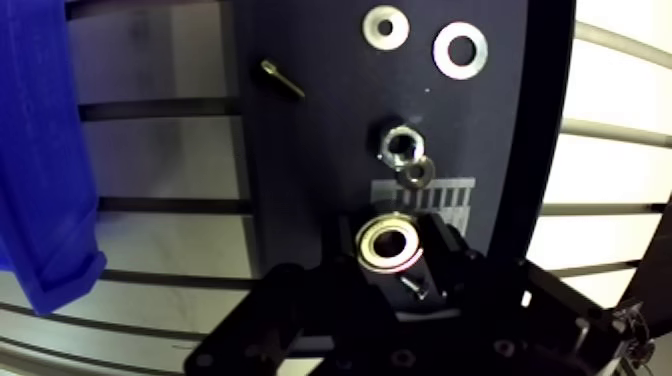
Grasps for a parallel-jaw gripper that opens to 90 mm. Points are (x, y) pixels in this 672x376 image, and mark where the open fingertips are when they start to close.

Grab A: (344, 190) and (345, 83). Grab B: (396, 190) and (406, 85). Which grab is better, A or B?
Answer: B

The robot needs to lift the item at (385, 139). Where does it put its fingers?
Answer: [[355, 165], [439, 115]]

